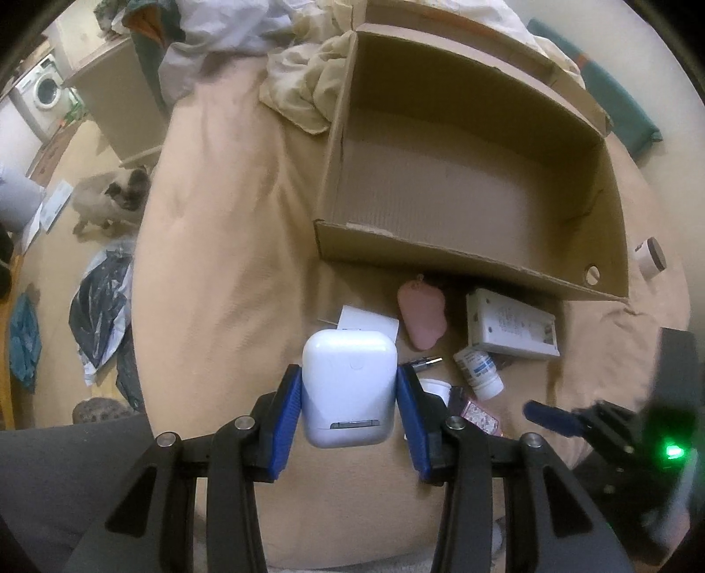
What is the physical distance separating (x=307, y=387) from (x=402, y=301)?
11.7 centimetres

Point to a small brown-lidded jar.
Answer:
(650, 265)

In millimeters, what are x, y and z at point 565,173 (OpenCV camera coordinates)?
(272, -160, 233)

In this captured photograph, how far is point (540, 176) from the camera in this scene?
10.02 inches

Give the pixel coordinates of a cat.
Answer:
(110, 199)

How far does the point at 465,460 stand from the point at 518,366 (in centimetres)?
19.7

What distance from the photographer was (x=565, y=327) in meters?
0.228

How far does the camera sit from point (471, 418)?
18.4 centimetres

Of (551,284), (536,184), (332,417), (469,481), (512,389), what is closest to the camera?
(469,481)

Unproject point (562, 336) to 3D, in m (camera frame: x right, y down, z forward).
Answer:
(0.228, 0.040, 0.224)

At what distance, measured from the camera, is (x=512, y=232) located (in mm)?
244

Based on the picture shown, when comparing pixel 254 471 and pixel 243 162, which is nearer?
pixel 254 471

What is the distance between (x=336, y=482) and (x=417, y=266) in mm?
173

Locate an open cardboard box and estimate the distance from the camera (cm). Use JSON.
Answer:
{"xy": [463, 260], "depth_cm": 14.8}

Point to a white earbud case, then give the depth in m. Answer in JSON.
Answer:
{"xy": [348, 388], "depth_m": 0.107}

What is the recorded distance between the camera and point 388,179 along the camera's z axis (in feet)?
0.786

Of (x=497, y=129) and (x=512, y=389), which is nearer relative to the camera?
(x=512, y=389)

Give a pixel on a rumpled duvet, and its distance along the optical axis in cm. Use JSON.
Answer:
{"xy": [300, 93], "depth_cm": 24.3}

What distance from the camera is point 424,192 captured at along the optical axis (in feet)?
0.790

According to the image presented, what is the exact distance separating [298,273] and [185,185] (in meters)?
0.166

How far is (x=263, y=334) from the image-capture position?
19.5 centimetres

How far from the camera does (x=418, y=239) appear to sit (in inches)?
9.17

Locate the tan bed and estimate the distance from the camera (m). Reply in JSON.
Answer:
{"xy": [220, 265], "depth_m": 0.207}
